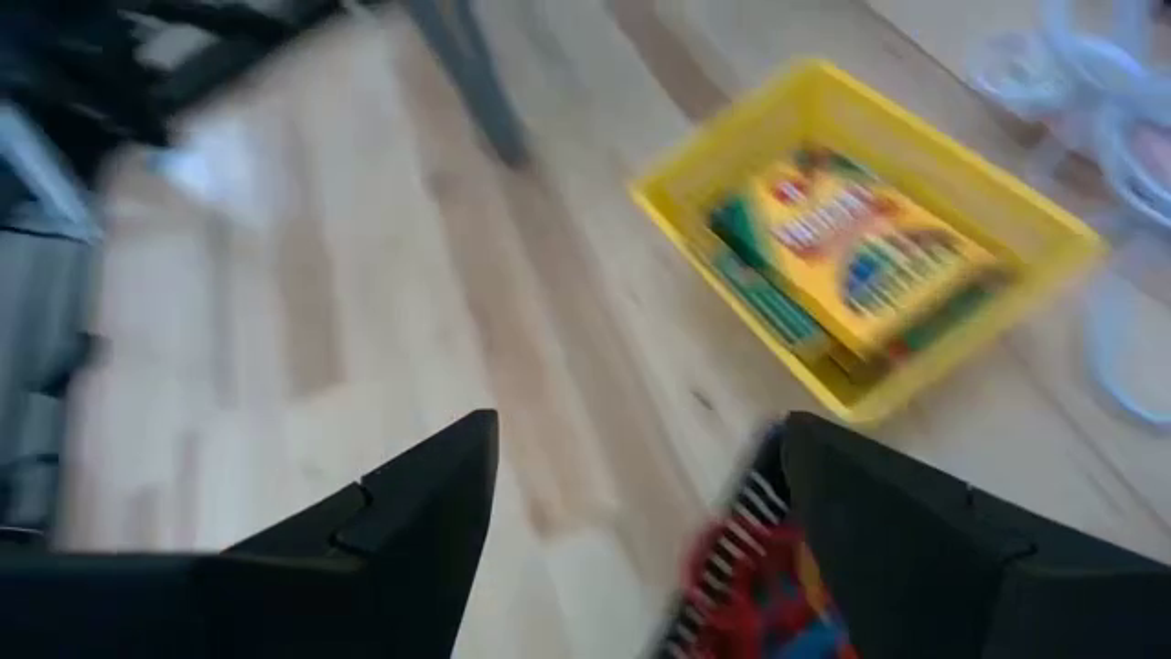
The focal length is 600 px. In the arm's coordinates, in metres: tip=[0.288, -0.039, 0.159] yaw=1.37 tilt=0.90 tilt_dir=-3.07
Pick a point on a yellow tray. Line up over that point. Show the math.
Yellow tray: at (815, 107)
Spot straight below the gripper: (726, 543)
Gap right in the image: about 0.066 m
Gap up in the image: about 0.210 m
Image right, in the arm's axes = (cos(yaw), sin(yaw)) = (cos(1.37), sin(1.37)) = (0.199, 0.980)
Image up, in the arm's axes = (-sin(yaw), cos(yaw)) = (-0.980, 0.199)
Move = gap right * image right + gap up * image up = 0.066 * (0.199, 0.980) + 0.210 * (-0.980, 0.199) = (-0.193, 0.106) m
Goal = tip + move = (0.288, -0.039) + (-0.193, 0.106) = (0.095, 0.067) m
Distance to move = sqrt((-0.193)^2 + 0.106^2) = 0.220 m
Lined up before moving (within 0.02 m)? 0.220 >= 0.02, so no
